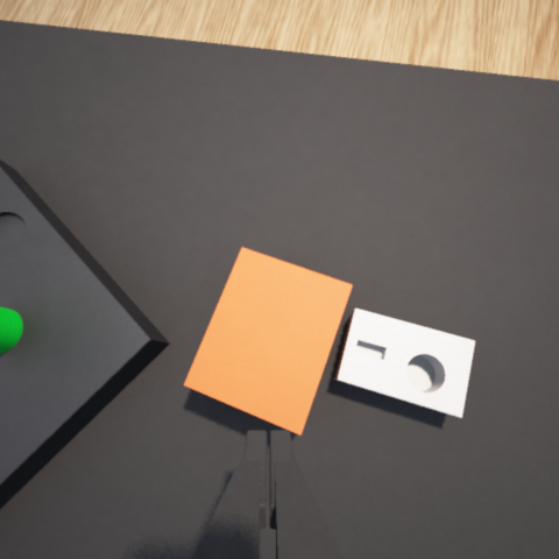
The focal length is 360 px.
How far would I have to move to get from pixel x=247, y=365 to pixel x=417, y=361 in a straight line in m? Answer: 0.099 m
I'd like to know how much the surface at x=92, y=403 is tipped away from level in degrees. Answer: 89 deg
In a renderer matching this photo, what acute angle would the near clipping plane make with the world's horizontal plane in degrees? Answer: 15 deg
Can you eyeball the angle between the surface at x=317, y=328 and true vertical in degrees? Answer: 90 deg
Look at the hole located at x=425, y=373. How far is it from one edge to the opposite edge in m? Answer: 0.020 m
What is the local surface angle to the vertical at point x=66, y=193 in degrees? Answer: 90 deg
